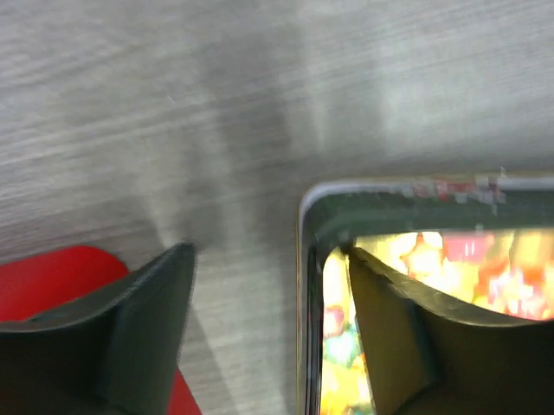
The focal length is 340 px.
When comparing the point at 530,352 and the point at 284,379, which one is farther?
the point at 284,379

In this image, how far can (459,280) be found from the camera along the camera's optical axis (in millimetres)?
160

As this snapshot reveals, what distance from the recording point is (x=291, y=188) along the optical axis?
14.8 centimetres

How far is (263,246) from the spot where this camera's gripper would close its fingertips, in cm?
0.9

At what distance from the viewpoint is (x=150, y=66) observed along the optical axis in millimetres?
129

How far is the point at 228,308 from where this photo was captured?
0.556ft

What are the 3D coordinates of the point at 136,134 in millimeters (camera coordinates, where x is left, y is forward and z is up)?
(58, 138, 30)

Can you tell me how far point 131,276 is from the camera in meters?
0.102

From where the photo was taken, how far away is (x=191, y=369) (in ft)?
0.600

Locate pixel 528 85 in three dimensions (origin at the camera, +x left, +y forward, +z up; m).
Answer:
(-0.101, 0.135, 0.050)

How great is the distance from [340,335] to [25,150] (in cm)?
16.3

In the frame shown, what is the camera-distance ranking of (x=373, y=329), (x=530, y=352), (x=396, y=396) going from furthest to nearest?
(x=373, y=329) → (x=396, y=396) → (x=530, y=352)

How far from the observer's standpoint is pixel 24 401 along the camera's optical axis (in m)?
0.053

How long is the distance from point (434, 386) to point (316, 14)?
4.84 inches

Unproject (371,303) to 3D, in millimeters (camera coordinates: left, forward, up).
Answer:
(-31, 113, -31)

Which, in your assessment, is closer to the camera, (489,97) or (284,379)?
(489,97)

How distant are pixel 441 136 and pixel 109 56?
136 mm

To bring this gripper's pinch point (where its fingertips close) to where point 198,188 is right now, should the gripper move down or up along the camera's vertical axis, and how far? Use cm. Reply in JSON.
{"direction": "up", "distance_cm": 2.7}

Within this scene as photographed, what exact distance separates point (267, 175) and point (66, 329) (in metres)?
0.100

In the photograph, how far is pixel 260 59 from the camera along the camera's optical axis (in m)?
0.129

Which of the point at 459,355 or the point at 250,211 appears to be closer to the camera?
the point at 459,355

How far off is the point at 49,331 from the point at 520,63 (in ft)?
0.564

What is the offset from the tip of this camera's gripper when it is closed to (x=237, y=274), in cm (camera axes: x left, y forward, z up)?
(1.6, 1.3, -1.3)

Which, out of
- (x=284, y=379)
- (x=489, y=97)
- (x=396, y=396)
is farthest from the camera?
(x=284, y=379)

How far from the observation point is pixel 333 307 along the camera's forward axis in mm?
165

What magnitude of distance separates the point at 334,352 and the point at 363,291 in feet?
0.202

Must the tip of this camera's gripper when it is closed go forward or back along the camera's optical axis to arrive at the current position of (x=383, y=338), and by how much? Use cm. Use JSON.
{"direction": "back", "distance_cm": 4.8}
